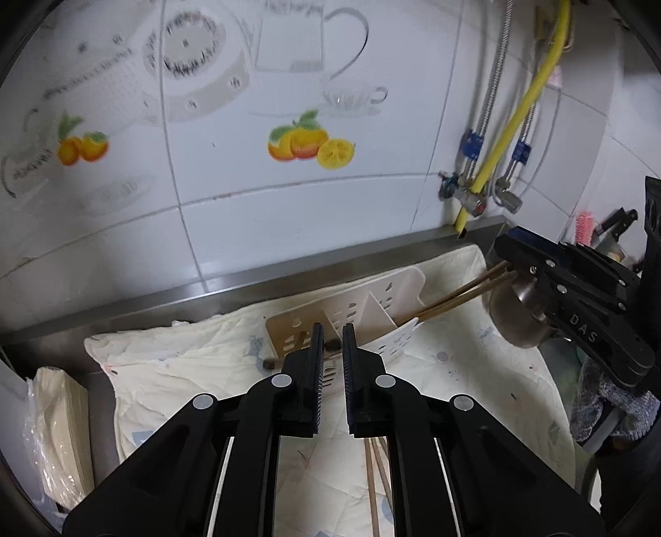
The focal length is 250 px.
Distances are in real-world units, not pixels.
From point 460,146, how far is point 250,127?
30.8cm

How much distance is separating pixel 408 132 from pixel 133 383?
51.6 cm

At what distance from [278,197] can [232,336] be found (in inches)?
7.57

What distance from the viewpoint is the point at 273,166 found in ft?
0.810

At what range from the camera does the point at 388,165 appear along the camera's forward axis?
0.307 meters

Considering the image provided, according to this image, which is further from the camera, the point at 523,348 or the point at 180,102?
the point at 523,348

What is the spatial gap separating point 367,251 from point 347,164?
0.140 meters

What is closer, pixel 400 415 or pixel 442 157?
pixel 400 415

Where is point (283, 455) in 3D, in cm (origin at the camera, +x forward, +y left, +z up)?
(24.8, 6.1, -23.5)

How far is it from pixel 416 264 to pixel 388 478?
349mm

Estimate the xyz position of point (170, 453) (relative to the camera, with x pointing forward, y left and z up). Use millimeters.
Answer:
(42, 43, -49)

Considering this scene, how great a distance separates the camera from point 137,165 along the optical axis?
17.4 centimetres

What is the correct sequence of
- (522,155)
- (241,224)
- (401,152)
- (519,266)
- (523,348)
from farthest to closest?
(523,348), (522,155), (401,152), (241,224), (519,266)

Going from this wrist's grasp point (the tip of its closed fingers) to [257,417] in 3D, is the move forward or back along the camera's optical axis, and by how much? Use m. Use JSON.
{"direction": "back", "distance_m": 0.071}

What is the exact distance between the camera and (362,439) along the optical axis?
0.274 m

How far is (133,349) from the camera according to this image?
0.248 m

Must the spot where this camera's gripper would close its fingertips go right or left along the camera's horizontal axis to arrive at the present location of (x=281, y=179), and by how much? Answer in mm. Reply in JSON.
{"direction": "left", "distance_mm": 55}

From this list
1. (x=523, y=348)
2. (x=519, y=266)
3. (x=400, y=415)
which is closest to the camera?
(x=400, y=415)

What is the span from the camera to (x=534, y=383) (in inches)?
12.76

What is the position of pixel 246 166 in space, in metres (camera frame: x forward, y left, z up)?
(0.233, 0.088, 0.102)

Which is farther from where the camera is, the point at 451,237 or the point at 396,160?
the point at 451,237

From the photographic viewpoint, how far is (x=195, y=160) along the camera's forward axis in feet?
0.666

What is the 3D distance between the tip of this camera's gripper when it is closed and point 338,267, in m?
0.233

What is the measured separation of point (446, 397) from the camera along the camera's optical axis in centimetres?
32.0

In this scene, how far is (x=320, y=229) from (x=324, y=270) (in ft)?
0.189

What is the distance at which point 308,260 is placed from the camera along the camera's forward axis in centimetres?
34.9

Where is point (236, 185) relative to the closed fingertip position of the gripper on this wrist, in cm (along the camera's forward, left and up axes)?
(11.2, 10.0, 11.9)
